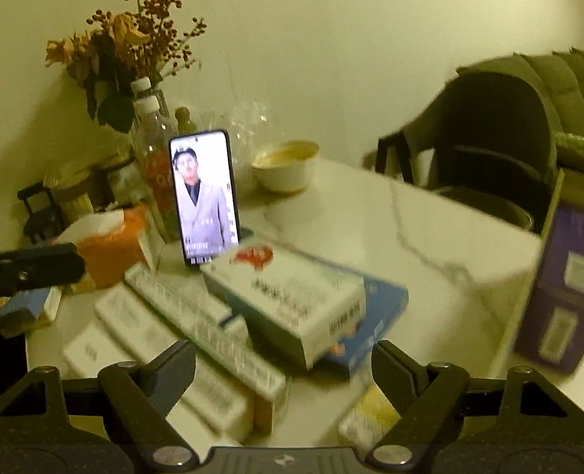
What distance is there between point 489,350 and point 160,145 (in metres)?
0.458

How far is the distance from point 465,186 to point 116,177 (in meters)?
1.064

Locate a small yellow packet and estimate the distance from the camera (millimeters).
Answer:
(368, 412), 246 millimeters

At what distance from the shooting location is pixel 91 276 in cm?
45.4

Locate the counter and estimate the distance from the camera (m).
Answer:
(406, 222), 0.484 m

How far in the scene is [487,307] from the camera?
1.093ft

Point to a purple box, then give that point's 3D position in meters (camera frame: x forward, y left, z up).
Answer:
(574, 292), at (0.217, -0.209, -0.038)

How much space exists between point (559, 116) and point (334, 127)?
123.3cm

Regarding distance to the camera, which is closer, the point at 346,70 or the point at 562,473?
the point at 562,473

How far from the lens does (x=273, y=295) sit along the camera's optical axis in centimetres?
31.0

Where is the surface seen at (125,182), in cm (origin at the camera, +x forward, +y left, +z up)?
(63.2, 30.2, 10.2)

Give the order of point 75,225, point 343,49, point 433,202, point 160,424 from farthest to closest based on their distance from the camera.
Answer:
point 343,49 > point 433,202 > point 75,225 > point 160,424

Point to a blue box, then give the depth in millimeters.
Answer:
(375, 311), 331 millimeters

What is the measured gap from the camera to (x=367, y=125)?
1030 millimetres

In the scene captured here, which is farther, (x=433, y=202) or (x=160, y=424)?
(x=433, y=202)

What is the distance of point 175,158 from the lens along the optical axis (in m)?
0.435

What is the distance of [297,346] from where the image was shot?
10.99 inches

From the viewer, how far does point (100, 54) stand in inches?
18.89

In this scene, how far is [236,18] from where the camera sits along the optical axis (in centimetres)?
71.1

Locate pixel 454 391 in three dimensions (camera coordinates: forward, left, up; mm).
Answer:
(76, -38, -35)

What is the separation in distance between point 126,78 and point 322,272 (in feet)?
1.478

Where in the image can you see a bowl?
(285,164)
